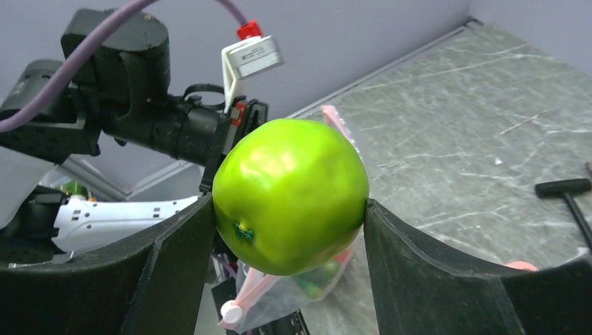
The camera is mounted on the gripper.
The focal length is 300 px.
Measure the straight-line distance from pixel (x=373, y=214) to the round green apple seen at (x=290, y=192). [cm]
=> 3.6 cm.
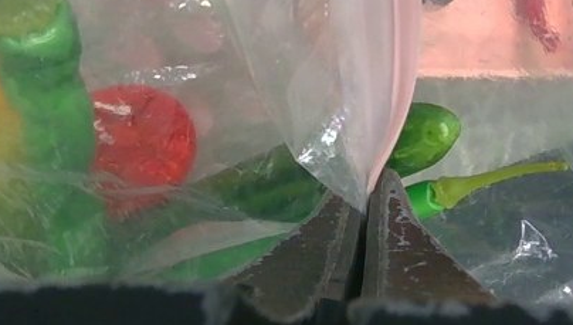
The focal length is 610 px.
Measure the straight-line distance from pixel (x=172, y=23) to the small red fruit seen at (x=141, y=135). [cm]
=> 6.3 cm.
